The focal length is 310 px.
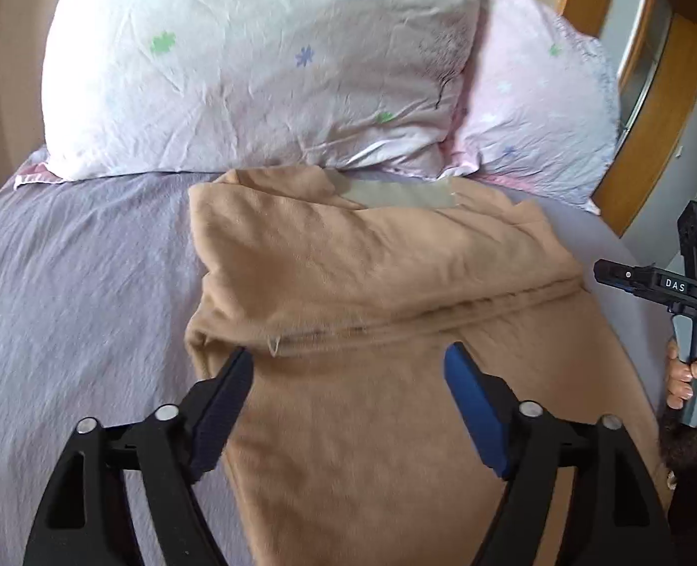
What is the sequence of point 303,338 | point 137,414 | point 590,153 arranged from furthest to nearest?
point 590,153 → point 303,338 → point 137,414

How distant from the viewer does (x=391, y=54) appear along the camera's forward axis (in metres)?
0.26

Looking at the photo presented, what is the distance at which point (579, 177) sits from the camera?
1.520 feet

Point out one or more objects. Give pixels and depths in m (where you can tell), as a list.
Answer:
- tan fleece garment [376, 293]: 0.227 m
- lilac bed sheet [76, 293]

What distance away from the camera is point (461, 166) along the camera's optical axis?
41.7 centimetres

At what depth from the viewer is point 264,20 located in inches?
7.62

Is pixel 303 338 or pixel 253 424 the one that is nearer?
pixel 253 424

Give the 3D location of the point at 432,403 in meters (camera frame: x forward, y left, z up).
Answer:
(0.178, -0.052, -0.075)

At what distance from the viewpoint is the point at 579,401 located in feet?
0.65

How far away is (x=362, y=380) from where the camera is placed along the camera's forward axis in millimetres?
178

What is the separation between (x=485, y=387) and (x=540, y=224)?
0.36 m

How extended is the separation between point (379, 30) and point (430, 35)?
7.3 centimetres

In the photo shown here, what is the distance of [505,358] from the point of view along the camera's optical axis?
215mm

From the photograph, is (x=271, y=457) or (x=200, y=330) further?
(x=200, y=330)

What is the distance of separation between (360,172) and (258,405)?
298mm

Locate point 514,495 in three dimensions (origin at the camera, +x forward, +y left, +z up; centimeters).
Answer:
(4.5, -3.3, -4.4)

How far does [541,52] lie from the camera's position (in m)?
0.30

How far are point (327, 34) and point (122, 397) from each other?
0.33 meters
